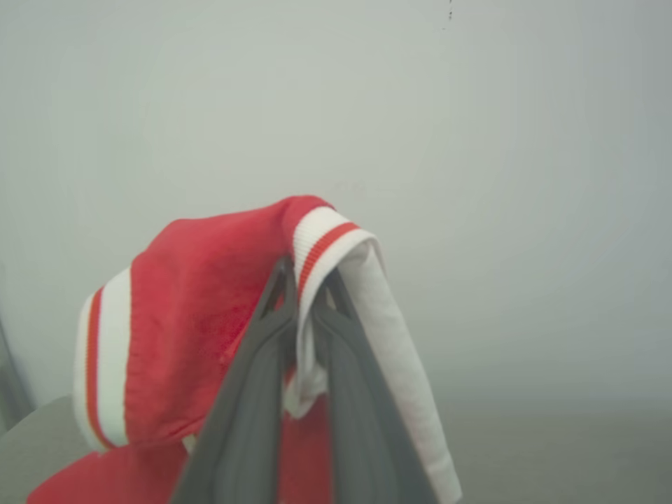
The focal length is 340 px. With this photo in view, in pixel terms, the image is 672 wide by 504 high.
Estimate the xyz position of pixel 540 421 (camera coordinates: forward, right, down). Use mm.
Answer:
(441, 258, 214)

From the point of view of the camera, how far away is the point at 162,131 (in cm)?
50.9

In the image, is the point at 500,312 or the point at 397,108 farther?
the point at 500,312

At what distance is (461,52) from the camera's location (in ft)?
1.531

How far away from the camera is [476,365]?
0.626 metres

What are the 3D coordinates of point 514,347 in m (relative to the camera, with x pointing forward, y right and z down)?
(0.613, 0.312, 0.167)

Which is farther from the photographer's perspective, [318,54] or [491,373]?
[491,373]

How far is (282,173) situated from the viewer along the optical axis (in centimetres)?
52.7

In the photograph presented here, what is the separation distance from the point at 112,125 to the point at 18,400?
0.612 meters

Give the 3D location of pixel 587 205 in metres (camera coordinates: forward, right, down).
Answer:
(0.534, 0.389, -0.072)

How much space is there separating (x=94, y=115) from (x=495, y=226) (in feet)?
2.155

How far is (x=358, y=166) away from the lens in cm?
52.2

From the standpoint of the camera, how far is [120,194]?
1.782 ft

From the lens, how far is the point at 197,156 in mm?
521

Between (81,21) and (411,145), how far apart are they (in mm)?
525

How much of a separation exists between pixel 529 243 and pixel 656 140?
0.233 m

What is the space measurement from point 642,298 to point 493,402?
306 mm

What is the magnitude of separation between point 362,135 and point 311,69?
0.118 meters

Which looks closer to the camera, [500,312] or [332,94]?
[332,94]

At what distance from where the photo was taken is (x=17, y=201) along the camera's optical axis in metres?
0.551

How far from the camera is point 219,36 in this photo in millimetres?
463
